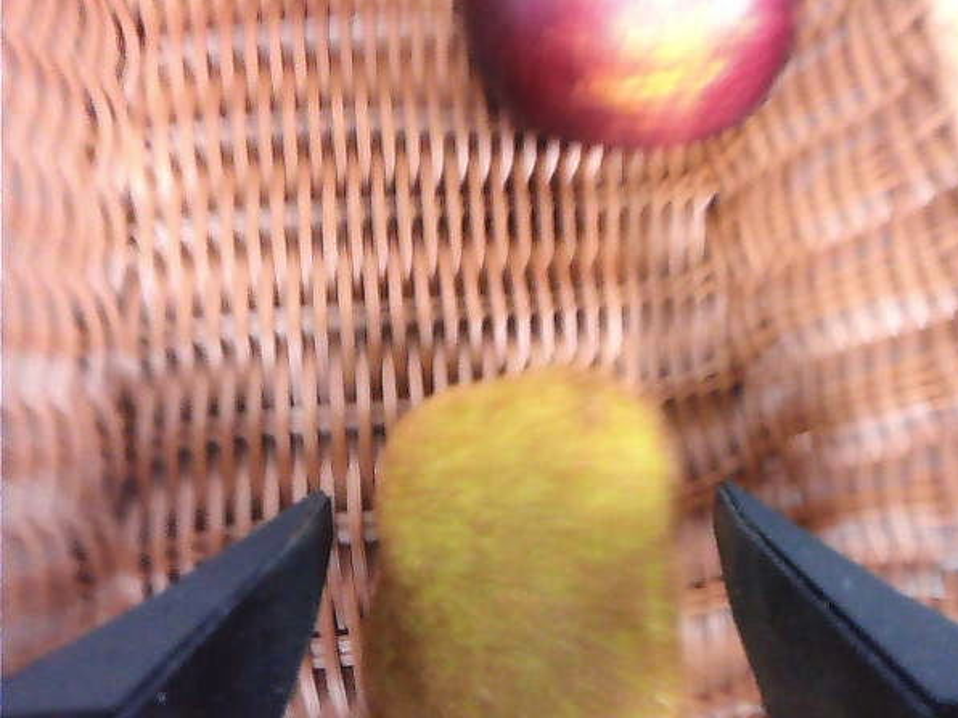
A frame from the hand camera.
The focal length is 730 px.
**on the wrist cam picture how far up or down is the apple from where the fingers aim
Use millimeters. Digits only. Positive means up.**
74

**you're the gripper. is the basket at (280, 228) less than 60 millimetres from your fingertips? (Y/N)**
N

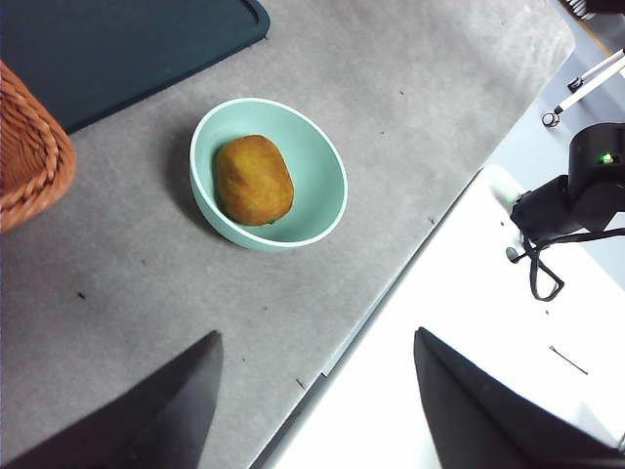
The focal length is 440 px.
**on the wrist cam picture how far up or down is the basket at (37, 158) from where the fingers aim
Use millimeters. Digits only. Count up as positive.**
24

